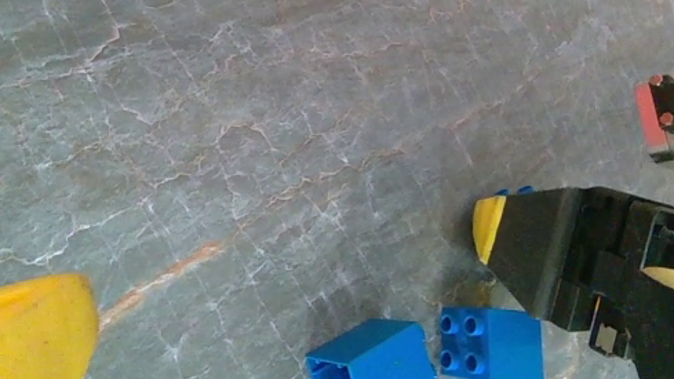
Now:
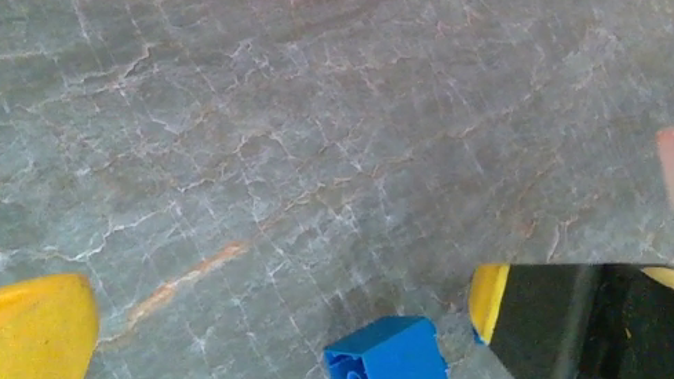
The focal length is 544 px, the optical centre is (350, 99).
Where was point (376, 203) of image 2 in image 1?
[364, 199]
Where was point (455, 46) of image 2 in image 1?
[447, 33]
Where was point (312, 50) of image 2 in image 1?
[297, 35]
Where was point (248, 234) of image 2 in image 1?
[227, 234]
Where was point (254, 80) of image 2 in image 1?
[235, 66]
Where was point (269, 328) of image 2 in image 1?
[248, 334]
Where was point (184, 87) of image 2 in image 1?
[158, 73]
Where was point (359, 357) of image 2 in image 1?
[344, 366]
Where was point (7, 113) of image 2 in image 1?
out of view
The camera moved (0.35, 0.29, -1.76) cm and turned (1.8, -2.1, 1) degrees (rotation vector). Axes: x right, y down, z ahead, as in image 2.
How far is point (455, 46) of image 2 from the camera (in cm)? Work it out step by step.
In image 1: (447, 33)
Lens distortion: small
Corrected for the turn = (447, 33) rotated by (-1.8, 2.1, -1) degrees = (466, 48)
Disparity in x = 466 − 455 = 11 px
Pixels from centre = 466 − 350 = 116 px
Depth = (focal length × move right − pixels from centre × move ahead) ÷ disparity = (544 × 0.35 − 116 × (-1.76)) ÷ 11 = (190.4 − (-204.16)) ÷ 11 = 394.56 ÷ 11 = 35.9 cm
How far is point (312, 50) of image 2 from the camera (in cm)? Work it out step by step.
In image 1: (297, 35)
Lens distortion: small
Corrected for the turn = (297, 35) rotated by (-1.8, 2.1, -1) degrees = (316, 53)
Disparity in x = 316 − 312 = 4 px, too small to triangulate
Estimated depth ≈ 29.0 cm
